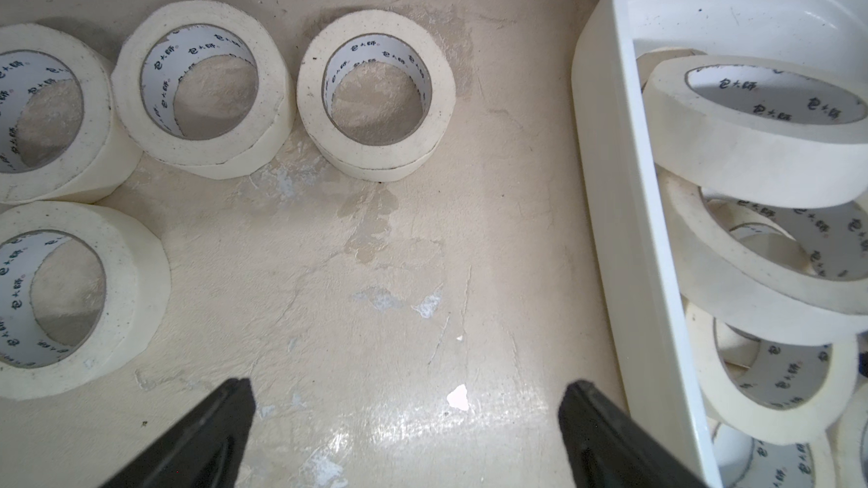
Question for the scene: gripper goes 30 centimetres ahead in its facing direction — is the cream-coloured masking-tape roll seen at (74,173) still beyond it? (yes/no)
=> no
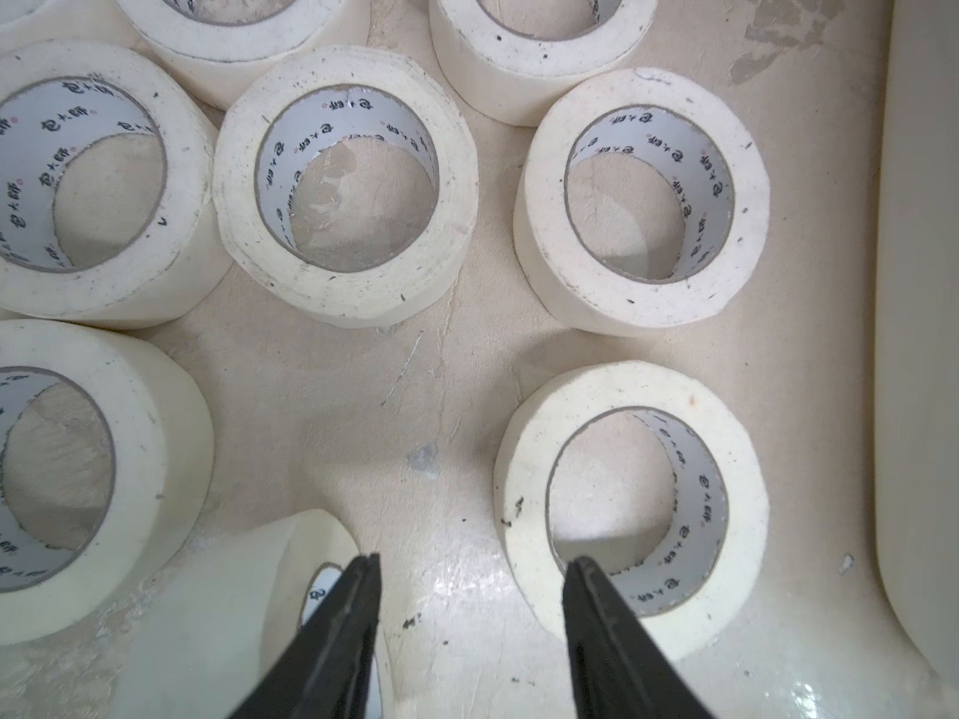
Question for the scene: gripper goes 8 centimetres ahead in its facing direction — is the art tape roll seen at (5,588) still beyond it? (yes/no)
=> no
